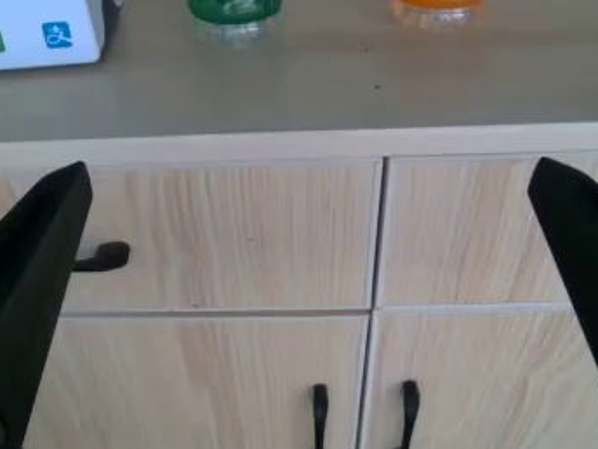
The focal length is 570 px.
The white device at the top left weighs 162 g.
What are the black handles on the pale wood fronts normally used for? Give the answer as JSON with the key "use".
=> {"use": "pulling open doors and drawers"}
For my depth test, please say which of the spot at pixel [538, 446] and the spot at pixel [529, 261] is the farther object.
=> spot at pixel [538, 446]
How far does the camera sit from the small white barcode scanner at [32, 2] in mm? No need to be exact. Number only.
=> 343
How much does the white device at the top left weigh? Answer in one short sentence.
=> The white device weighs 162 g.
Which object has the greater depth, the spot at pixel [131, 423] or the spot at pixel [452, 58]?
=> spot at pixel [131, 423]
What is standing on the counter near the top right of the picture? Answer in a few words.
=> A clear container with orange on it
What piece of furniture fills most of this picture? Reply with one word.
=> Cabinet
